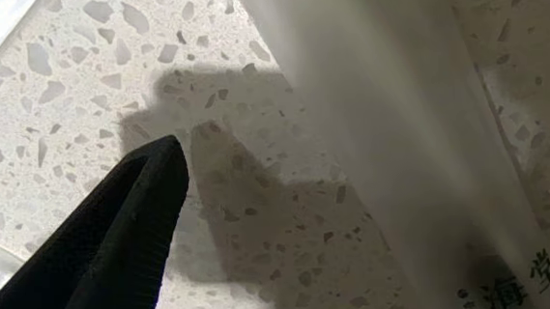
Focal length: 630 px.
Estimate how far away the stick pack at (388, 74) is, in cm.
12.8
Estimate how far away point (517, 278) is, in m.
0.136
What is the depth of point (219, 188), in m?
0.143
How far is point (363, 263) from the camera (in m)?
0.153
